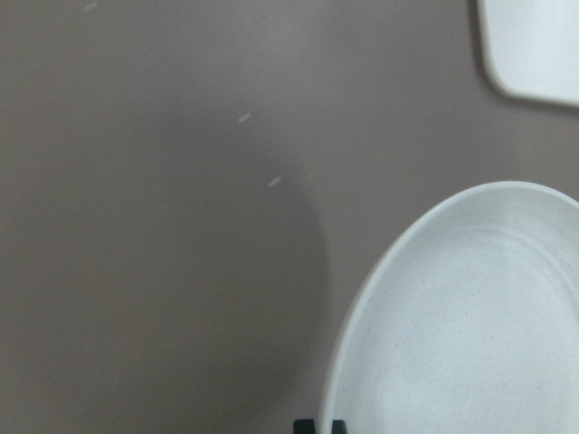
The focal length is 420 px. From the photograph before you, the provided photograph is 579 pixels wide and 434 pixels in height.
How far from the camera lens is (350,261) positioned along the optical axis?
1.040ft

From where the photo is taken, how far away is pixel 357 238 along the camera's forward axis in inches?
12.68

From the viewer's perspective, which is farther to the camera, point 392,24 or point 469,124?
point 469,124

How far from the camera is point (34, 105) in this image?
0.23 metres

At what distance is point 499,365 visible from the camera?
0.19 meters

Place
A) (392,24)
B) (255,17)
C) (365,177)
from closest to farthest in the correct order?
1. (255,17)
2. (365,177)
3. (392,24)

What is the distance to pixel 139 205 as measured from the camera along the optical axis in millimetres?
252

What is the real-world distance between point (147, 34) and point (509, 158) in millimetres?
346

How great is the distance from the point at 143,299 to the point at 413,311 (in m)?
0.15

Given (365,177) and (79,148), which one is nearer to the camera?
(79,148)

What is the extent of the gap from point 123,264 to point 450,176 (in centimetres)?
28.0

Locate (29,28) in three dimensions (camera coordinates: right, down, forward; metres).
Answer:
(-0.146, -0.107, 0.234)

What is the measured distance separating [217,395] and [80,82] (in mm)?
205

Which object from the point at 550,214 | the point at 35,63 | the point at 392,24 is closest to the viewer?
the point at 550,214

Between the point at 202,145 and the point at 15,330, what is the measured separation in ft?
0.48

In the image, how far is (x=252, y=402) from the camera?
0.27 meters

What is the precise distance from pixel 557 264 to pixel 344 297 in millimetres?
145

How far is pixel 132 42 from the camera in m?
0.26

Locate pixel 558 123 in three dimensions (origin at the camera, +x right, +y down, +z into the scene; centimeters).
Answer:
(29.4, -10.5, 45.9)

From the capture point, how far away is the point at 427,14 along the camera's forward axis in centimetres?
38.1

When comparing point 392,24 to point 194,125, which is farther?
point 392,24

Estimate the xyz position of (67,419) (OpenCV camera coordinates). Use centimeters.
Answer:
(-11.9, 10.7, 22.4)

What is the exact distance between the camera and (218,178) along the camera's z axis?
27.6 cm
